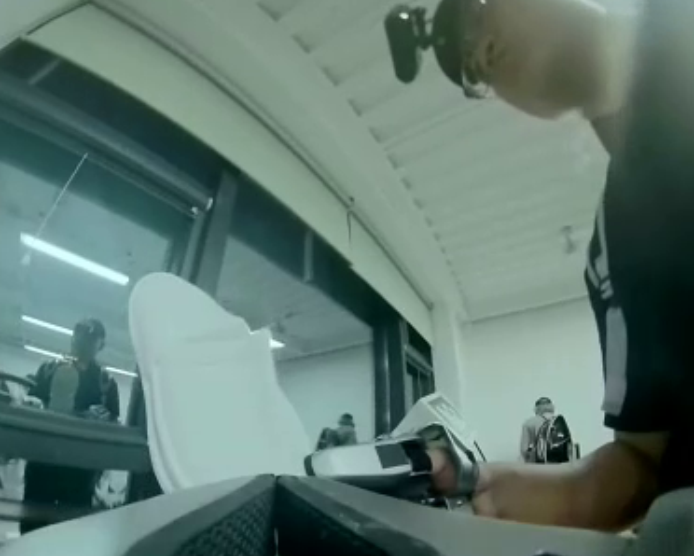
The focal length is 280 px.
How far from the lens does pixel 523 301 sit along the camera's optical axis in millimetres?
3447

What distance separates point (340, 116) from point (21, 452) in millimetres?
1934

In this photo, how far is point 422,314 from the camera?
2.796m

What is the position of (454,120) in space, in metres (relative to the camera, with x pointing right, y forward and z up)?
(0.705, 1.779, 1.003)

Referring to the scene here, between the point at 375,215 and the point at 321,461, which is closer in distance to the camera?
the point at 321,461

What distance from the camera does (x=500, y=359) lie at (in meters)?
3.253

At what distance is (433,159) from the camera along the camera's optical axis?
202.9 centimetres

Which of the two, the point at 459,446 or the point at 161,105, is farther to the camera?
the point at 161,105

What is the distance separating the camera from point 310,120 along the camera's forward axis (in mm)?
1411

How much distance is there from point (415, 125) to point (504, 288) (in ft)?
7.893

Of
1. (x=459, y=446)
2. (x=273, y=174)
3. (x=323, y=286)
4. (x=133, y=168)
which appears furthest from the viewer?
(x=323, y=286)

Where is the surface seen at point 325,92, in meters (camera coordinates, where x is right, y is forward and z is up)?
(-0.071, 1.517, 1.043)

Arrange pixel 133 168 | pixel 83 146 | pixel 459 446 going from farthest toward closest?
1. pixel 133 168
2. pixel 83 146
3. pixel 459 446

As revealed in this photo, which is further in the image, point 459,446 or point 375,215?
point 375,215

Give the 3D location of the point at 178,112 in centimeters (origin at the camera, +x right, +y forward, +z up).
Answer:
(-55.0, 85.0, 62.4)

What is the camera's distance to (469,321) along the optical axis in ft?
11.899

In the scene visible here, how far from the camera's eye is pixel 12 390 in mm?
276

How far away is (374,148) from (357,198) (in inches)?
14.31

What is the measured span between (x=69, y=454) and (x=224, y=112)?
1338mm

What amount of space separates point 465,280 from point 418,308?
913 mm

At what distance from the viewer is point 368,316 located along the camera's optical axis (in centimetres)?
226.2

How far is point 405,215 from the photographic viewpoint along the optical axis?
2.209 metres

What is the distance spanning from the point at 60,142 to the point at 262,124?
3.182 ft
